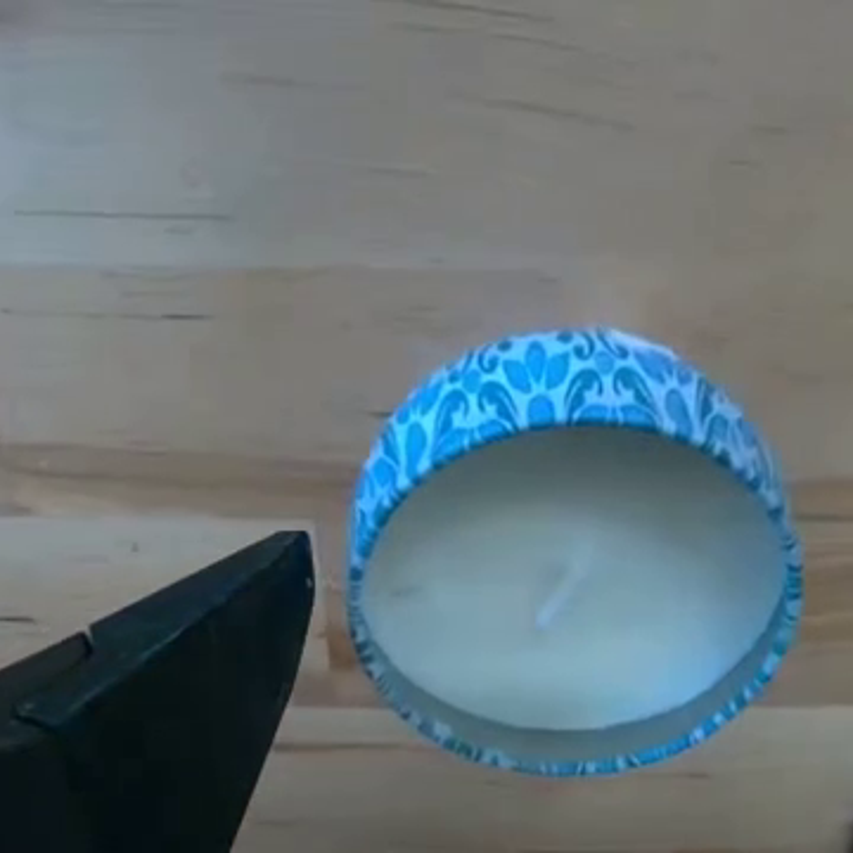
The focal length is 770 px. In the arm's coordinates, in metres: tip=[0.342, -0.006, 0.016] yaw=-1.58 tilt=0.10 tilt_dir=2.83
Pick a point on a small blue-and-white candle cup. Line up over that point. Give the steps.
Small blue-and-white candle cup: pixel (576, 546)
Where the gripper would land: (609, 556)
Offset right in the picture: about -0.005 m
Offset up in the picture: about 0.002 m
Picture right, in the arm's axes = (cos(yaw), sin(yaw)) = (cos(-1.58), sin(-1.58)) = (-0.009, -1.000)
Picture up, in the arm's axes = (-sin(yaw), cos(yaw)) = (1.000, -0.009)
Move = offset right * picture right + offset up * picture up = -0.005 * (-0.009, -1.000) + 0.002 * (1.000, -0.009) = (0.002, 0.005) m
Target = tip + move = (0.342, -0.006) + (0.002, 0.005) = (0.344, -0.001) m
Length of the move = sqrt(0.002^2 + 0.005^2) = 0.005 m
Lined up already (within 0.02 m)? 0.005 < 0.02, so yes
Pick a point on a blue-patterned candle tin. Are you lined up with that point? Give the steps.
Blue-patterned candle tin: pixel (572, 377)
Where the gripper would land: (609, 556)
Offset right in the picture: about -0.006 m
Offset up in the picture: about 0.028 m
Picture right, in the arm's axes = (cos(yaw), sin(yaw)) = (cos(-1.58), sin(-1.58)) = (-0.009, -1.000)
Picture up, in the arm's axes = (-sin(yaw), cos(yaw)) = (1.000, -0.009)
Move = offset right * picture right + offset up * picture up = -0.006 * (-0.009, -1.000) + 0.028 * (1.000, -0.009) = (0.028, 0.006) m
Target = tip + move = (0.342, -0.006) + (0.028, 0.006) = (0.370, 0.000) m
Length of the move = sqrt(0.028^2 + 0.006^2) = 0.029 m
Lined up (within 0.02 m)? 0.029 >= 0.02, so no
